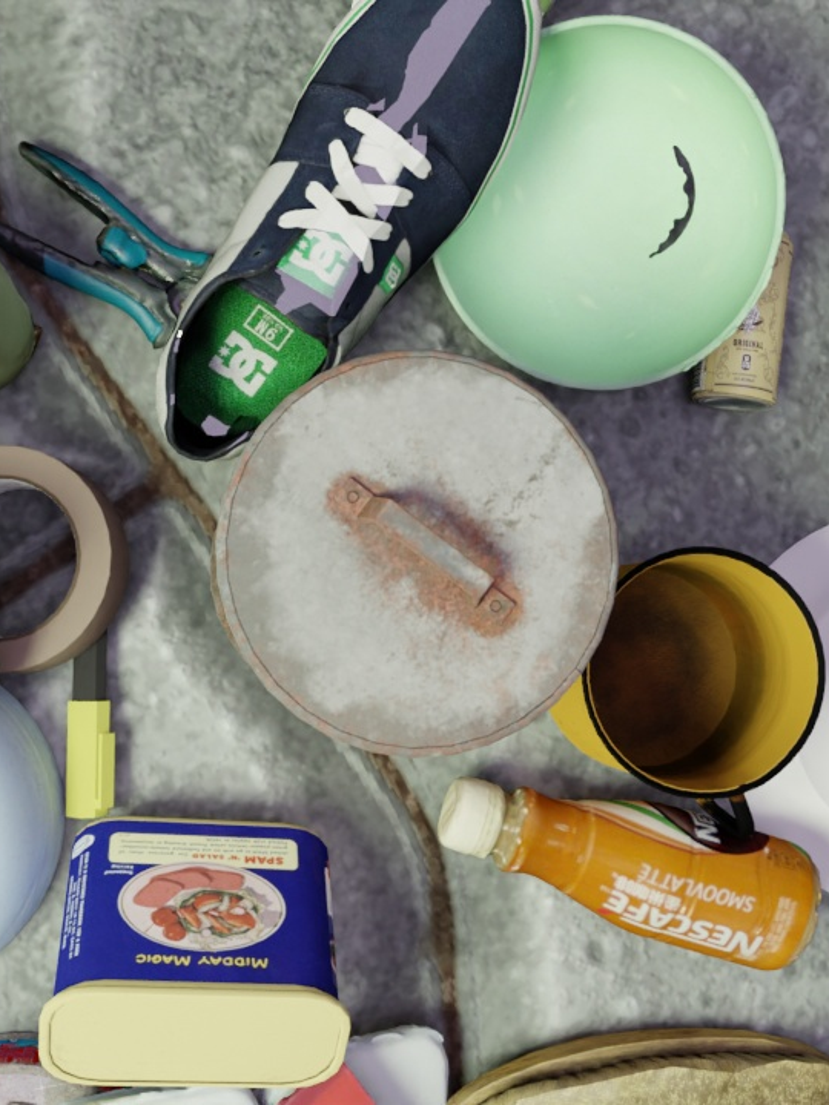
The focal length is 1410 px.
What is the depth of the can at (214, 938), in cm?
57.0
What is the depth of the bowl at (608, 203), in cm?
61.1
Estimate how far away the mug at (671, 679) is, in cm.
61.0
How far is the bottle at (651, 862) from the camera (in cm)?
62.3
